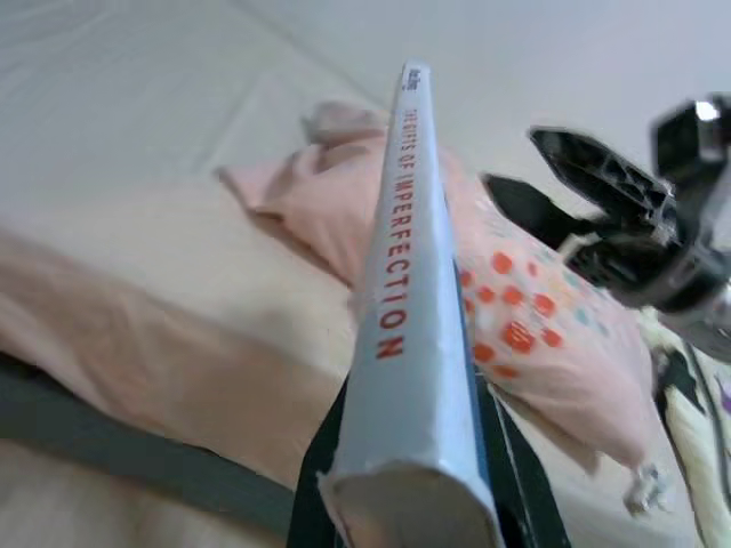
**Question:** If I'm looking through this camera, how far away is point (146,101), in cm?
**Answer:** About 61.4 centimeters.

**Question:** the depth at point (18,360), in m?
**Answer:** About 0.525 meters.

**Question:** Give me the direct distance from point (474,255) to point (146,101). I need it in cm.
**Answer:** About 47.7 centimeters.

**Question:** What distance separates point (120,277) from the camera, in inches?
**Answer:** About 17.7 inches.

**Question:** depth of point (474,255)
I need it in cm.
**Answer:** About 58.7 centimeters.

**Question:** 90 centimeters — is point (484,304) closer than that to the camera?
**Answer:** Yes.

